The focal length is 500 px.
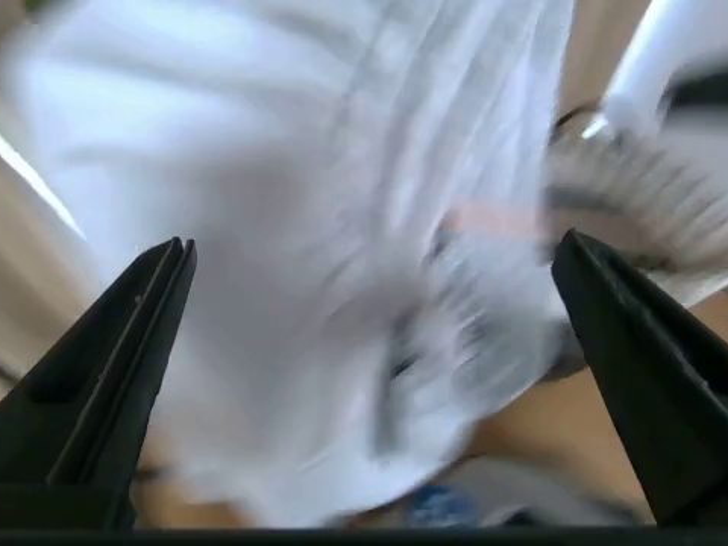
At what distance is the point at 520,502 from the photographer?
31.46 inches

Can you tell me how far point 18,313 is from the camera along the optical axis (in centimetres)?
90.7

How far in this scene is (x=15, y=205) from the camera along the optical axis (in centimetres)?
70.2

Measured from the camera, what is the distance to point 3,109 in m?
0.585

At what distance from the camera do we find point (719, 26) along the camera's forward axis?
1148mm

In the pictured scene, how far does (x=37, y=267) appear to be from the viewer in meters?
0.859

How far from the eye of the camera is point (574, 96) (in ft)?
4.131

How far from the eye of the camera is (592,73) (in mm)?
1198
